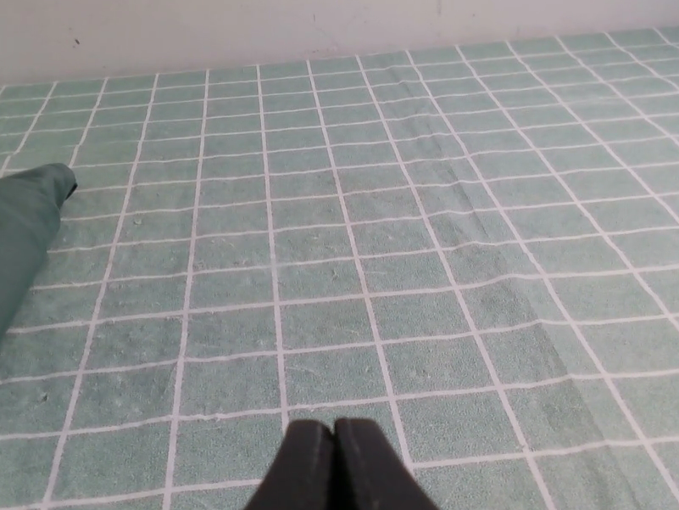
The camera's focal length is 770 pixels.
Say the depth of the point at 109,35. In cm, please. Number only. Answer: 74
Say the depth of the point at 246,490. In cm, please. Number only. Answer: 31
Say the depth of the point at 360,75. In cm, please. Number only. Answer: 73
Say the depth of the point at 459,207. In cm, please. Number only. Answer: 50
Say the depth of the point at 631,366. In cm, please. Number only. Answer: 36
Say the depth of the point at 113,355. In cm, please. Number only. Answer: 38
